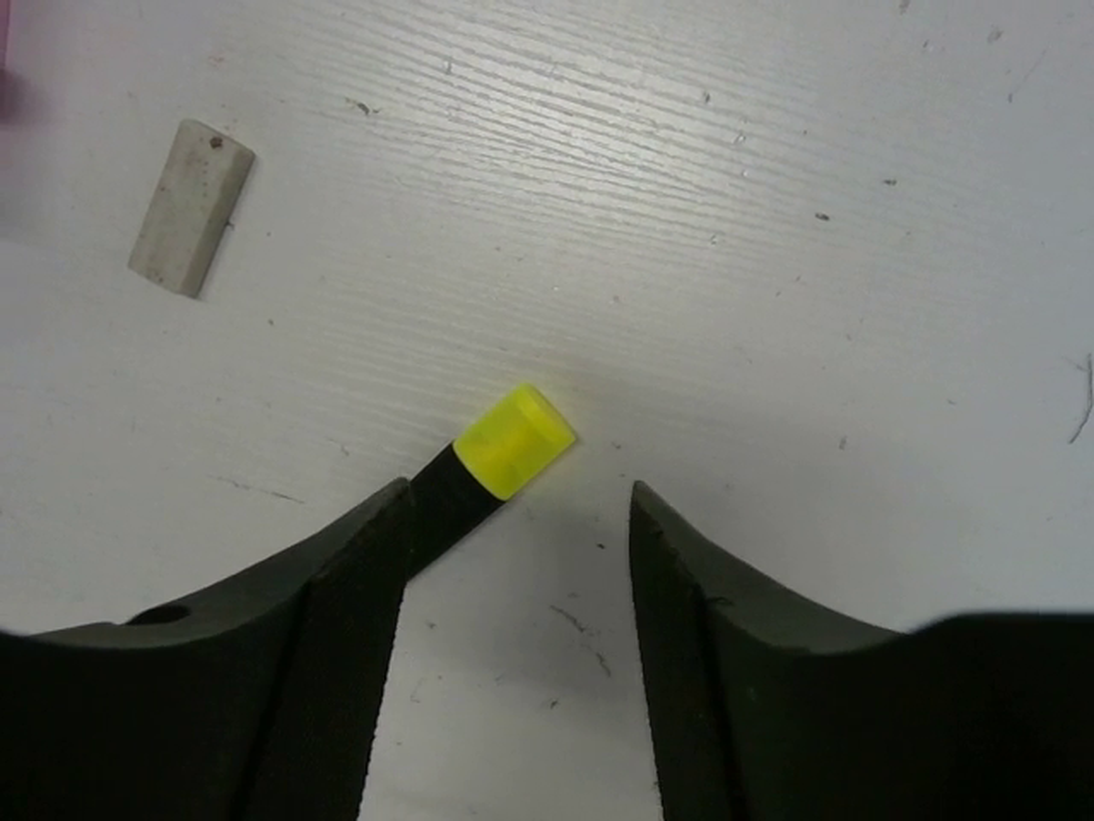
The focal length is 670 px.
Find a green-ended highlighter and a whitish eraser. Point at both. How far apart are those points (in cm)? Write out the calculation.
Green-ended highlighter: at (522, 435), depth ≈ 22.0 cm
Whitish eraser: at (207, 166), depth ≈ 21.4 cm
Difference in the image plane ≈ 13.3 cm
Depth difference = 22.0 - 21.4 = 0.6 cm
Total distance = sqrt(difference in the image plane^2 + depth difference^2) = sqrt(13.3^2 + 0.6^2) = 13.3 cm
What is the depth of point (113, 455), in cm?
25.1
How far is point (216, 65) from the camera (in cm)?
21.8
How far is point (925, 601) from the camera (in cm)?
23.1
